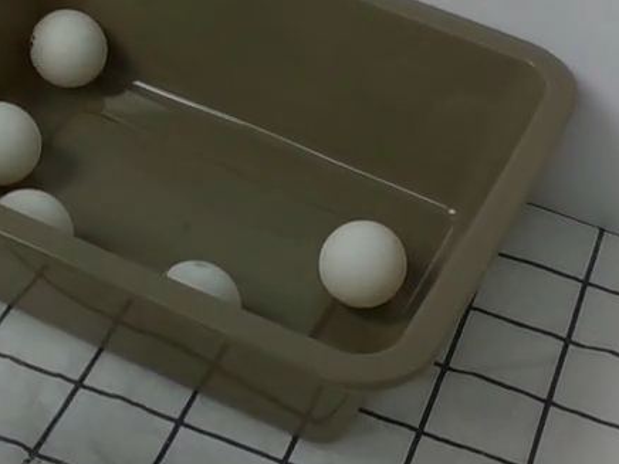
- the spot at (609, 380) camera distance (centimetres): 60
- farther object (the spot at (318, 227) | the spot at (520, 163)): spot at (318, 227)
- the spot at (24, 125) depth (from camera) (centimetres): 62
